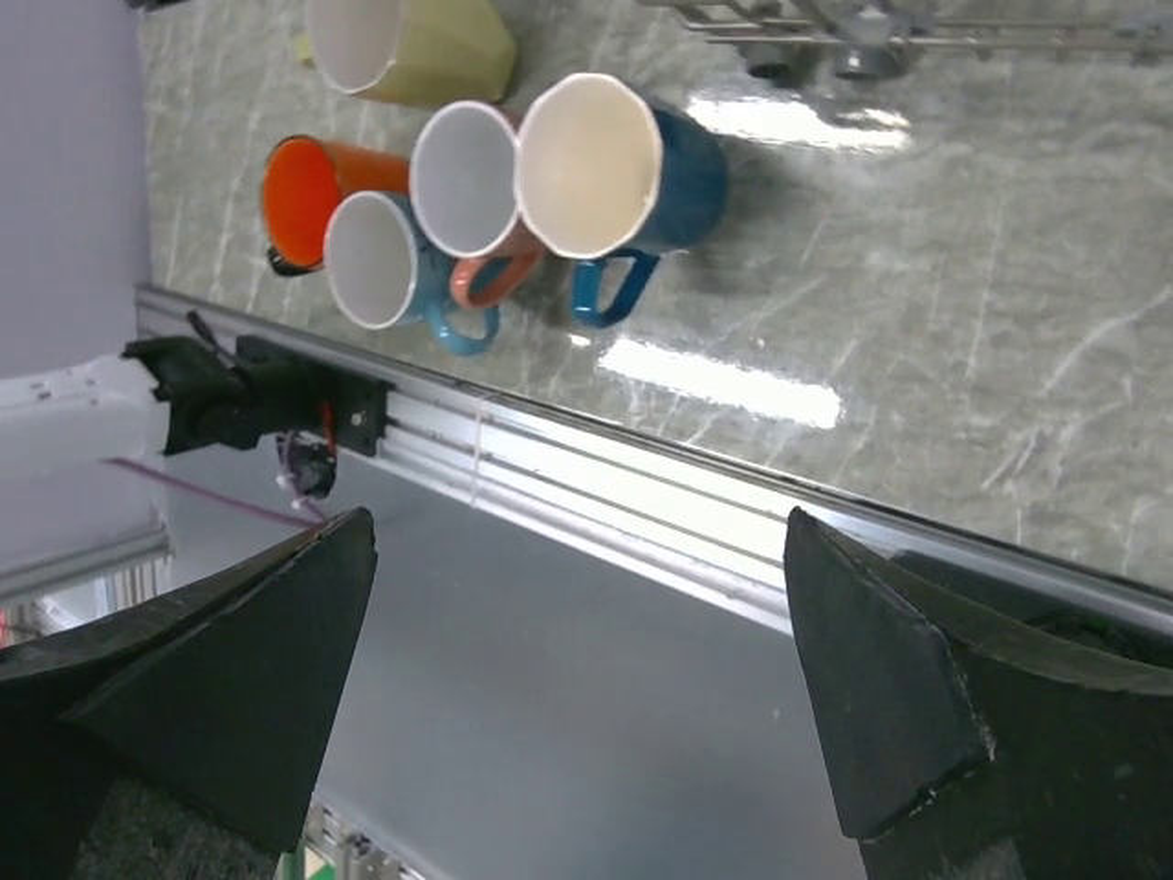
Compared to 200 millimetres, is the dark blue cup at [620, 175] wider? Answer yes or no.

no

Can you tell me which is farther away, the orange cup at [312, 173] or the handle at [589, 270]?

the orange cup

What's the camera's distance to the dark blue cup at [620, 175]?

343 millimetres, roughly.

